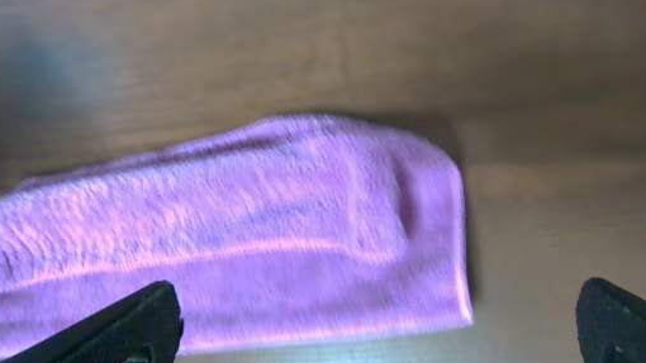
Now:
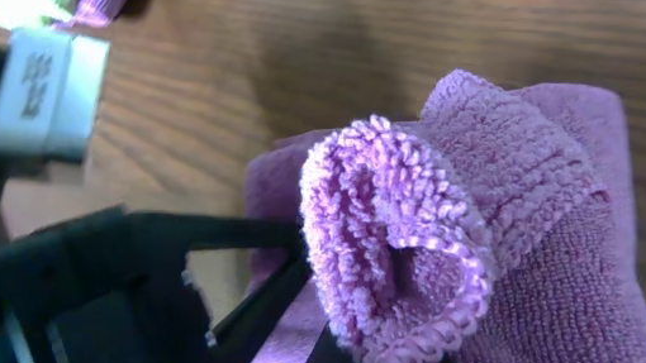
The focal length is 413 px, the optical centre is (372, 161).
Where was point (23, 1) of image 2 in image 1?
out of view
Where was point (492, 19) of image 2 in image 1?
[108, 76]
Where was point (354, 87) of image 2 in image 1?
[38, 143]
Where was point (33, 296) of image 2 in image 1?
out of view
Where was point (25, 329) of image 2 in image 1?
moved
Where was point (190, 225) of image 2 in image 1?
moved
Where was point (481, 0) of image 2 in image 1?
[102, 66]
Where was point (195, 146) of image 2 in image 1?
out of view
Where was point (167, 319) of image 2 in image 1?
out of view
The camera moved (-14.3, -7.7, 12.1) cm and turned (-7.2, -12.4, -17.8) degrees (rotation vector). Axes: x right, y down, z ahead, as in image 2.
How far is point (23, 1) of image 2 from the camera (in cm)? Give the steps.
In image 1: out of view, so can't triangulate
Depth by eye: about 26.2 cm
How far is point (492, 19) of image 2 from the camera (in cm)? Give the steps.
In image 1: (108, 76)
Lens distortion: small
Corrected for the turn = (108, 76) rotated by (7.2, 12.4, 17.8) degrees = (253, -28)
Shift in x = 253 - 492 = -239 px
Pixels from centre = 253 - 372 = -119 px
Depth = (focal length * move right - pixels from centre * move ahead) / shift = (413 * (-14.3) - (-119) * 12.1) / (-239) = (-5905.9 - (-1439.9)) / (-239) = -4466 / (-239) = 18.7 cm
